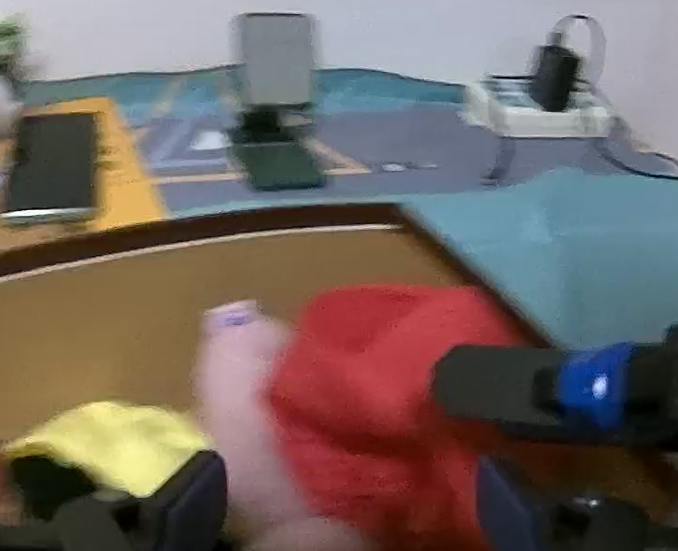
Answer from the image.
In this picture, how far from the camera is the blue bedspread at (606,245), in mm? That's 548 mm.
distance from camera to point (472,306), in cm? Its depth is about 25.3 cm.
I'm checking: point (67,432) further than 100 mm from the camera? Yep.
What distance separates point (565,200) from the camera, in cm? Roughly 58.8 cm from the viewpoint.
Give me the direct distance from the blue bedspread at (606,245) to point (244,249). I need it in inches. Looks like 13.8 in.
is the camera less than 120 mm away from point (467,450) Nope.
